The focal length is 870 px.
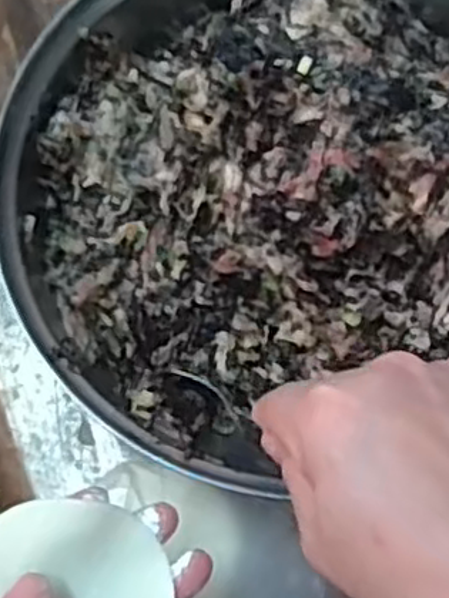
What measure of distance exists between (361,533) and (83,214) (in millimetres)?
225

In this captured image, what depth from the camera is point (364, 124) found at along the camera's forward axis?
15.72 inches

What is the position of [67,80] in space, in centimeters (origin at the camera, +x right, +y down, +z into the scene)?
(-7.4, -10.3, 41.3)

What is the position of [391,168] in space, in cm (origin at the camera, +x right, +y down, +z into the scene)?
(7.7, -6.0, 40.6)

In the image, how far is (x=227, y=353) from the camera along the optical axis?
41.5 centimetres

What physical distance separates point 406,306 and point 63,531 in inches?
8.10

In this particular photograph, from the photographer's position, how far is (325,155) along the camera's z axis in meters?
0.404

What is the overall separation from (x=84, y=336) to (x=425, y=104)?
0.190m

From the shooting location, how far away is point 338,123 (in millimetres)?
403

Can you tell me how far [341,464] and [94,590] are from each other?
3.85 inches

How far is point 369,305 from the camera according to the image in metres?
0.407

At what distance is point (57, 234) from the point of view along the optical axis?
416 mm

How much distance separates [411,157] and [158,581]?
22.1cm

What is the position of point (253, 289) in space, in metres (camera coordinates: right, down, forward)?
(0.013, -0.004, 0.414)

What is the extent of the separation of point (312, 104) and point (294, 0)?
5.1 cm

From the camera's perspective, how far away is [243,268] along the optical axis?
0.406 metres

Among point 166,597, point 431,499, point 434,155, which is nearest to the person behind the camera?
point 431,499

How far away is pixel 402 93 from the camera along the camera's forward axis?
1.287 feet

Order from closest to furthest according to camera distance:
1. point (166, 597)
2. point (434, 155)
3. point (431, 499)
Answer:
point (431, 499) < point (166, 597) < point (434, 155)

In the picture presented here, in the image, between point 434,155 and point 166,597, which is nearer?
point 166,597

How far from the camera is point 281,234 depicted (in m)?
0.415

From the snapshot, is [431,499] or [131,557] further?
[131,557]

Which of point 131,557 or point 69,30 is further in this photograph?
point 69,30
